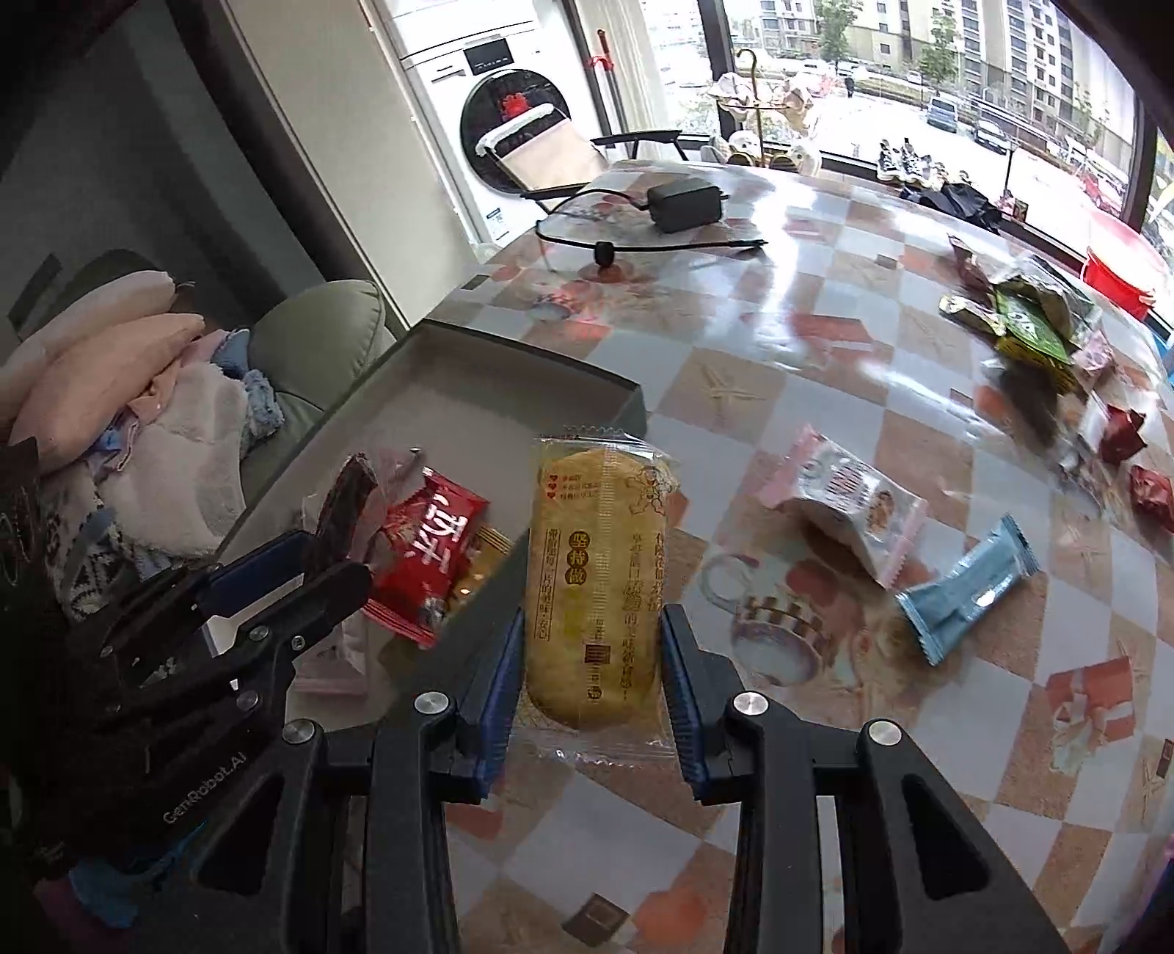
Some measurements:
In the robot's view, is the yellow cake packet located at (599,573) narrower than 1 cm?
[1] Yes
[2] No
[2] No
Direction in the image for moving the tray located at (514,368) to the yellow cake packet located at (599,573)? Select up or down.
[1] down
[2] up
[1] down
left or right: which way does the tray located at (514,368) go to reach the blue packet located at (969,588)?
[1] left
[2] right
[2] right
in the frame, does the pink-white packet located at (844,500) sit left or right of the yellow cake packet located at (599,573)?
[1] left
[2] right
[2] right
Relative to the blue packet located at (969,588), tell me if the sausage is right or left in the image.
[1] right
[2] left
[2] left
The tray located at (514,368) doesn't move, so does the yellow cake packet located at (599,573) have to travel farther from the camera or closer to the camera to get to it?
[1] farther
[2] closer
[1] farther
